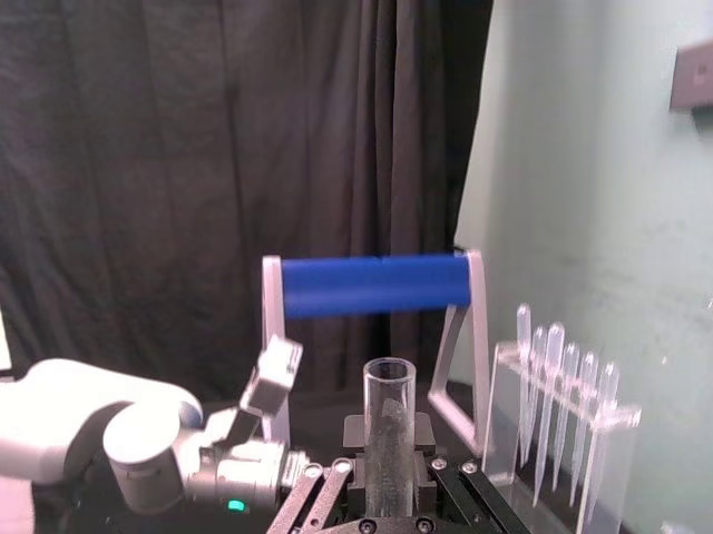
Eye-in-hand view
Depth estimate for the blue roller near (373,284), please. I need it in m.
Approx. 0.574 meters.
Give the depth of the test tube near (389,417) relative to the camera. I need it in m.
Approx. 0.145 meters.
depth from camera for the surface at (487,122)
I need it in m.
Approx. 1.258 meters.
In this image, which is closer: the surface at (139,183) or the surface at (606,164)?
The surface at (606,164).
